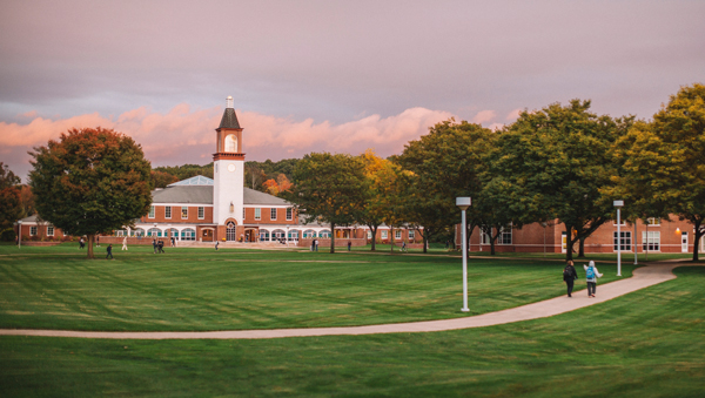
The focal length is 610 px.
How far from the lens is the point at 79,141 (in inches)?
1943

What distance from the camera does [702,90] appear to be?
1458 inches

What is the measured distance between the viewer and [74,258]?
5200cm

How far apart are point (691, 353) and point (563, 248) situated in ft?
209

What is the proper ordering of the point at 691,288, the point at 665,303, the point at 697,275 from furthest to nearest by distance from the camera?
the point at 697,275 → the point at 691,288 → the point at 665,303

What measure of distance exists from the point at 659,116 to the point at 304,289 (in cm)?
2500

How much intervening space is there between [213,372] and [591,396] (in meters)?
6.37

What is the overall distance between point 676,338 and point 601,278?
49.5ft

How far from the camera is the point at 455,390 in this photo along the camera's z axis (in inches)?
380

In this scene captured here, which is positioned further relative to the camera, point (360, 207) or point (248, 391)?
point (360, 207)

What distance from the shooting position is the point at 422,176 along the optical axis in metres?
53.1

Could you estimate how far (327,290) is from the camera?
2762cm

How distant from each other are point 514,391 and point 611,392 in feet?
4.88

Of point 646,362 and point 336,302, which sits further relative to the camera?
point 336,302

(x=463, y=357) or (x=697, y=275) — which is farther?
(x=697, y=275)

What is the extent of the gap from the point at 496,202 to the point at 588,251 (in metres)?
34.6

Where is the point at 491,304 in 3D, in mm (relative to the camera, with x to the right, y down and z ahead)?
(5096, 3870, 22391)

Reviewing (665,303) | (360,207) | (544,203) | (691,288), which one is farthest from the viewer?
(360,207)

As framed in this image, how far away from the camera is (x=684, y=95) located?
37.6 metres

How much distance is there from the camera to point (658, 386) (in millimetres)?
9812

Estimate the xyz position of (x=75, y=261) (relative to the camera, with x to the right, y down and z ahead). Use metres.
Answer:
(-21.99, 4.95, 48.62)

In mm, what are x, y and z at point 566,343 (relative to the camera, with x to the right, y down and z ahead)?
(5554, 3743, 15844)

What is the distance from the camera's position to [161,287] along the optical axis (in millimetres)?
29547
